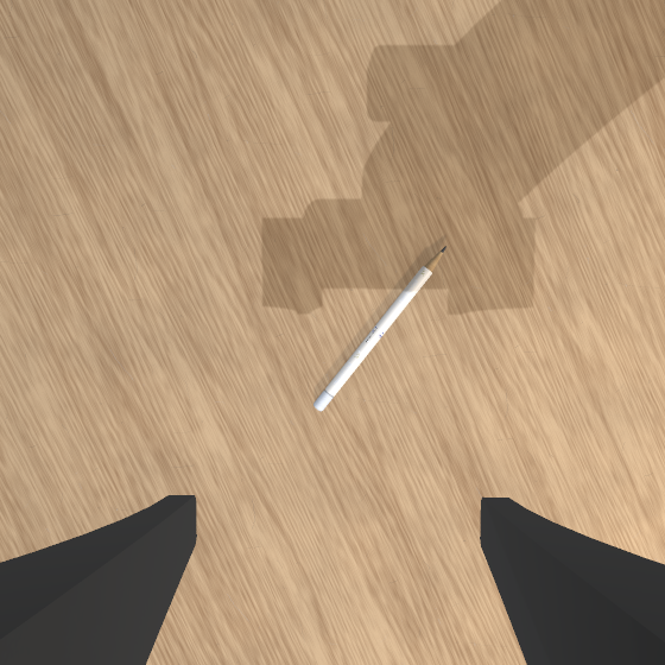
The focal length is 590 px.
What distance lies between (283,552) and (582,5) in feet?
1.33

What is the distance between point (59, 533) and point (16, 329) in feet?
0.47

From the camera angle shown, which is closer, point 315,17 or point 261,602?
point 315,17

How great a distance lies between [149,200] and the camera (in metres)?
0.39

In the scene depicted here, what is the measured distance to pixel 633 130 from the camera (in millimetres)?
374

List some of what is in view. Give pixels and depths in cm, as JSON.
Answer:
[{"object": "pen", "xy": [377, 333], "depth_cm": 38.1}]

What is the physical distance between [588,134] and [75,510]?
421mm

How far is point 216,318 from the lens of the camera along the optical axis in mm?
391

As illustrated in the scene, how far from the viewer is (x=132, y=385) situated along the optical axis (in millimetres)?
396

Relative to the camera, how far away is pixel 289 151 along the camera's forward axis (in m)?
0.38

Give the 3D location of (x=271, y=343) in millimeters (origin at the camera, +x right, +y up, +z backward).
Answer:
(-41, -7, -391)

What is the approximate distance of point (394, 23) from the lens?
37.3cm

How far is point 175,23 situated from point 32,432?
0.940ft

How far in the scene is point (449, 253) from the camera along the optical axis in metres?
0.38

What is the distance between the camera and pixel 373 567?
40.2 centimetres

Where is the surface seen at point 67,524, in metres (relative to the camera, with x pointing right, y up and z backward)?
(-0.183, -0.132, -0.405)

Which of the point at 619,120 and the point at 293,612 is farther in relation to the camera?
the point at 293,612
